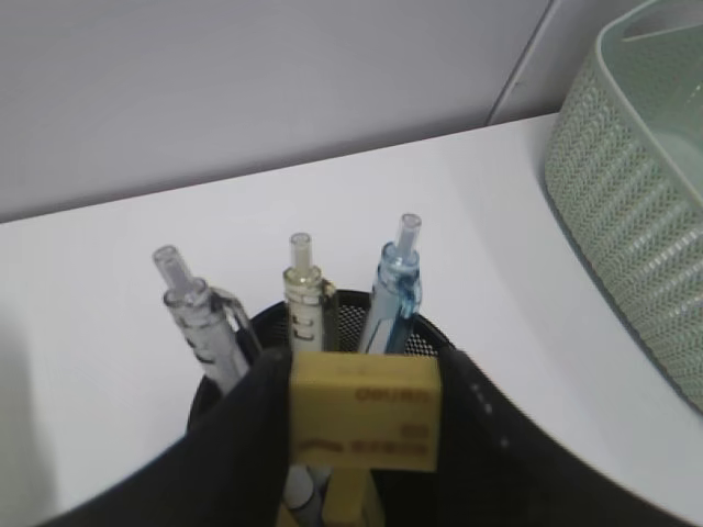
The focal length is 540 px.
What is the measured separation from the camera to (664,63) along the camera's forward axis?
0.314 meters

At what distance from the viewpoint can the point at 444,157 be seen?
0.329 m

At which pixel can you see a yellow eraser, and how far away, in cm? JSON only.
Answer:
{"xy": [365, 412], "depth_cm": 10.5}

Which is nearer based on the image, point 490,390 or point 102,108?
point 490,390

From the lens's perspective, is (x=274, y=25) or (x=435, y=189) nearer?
(x=274, y=25)

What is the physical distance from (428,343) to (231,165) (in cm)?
17.8

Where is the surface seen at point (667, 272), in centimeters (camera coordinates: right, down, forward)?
(14.1, 1.3, 24.4)

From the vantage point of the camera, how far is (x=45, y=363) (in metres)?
0.236

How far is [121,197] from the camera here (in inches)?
11.25

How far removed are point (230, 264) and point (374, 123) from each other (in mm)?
120

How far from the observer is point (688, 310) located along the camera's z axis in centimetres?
24.0

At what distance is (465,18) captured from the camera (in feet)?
0.890

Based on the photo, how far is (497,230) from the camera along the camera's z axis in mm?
303

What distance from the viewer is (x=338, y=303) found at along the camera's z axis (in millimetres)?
169

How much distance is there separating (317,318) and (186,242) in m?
0.137

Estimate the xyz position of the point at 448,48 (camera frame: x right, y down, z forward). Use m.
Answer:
(0.051, -0.103, 0.286)

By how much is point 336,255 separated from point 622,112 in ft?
0.490

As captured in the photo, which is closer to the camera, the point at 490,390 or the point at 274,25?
the point at 490,390
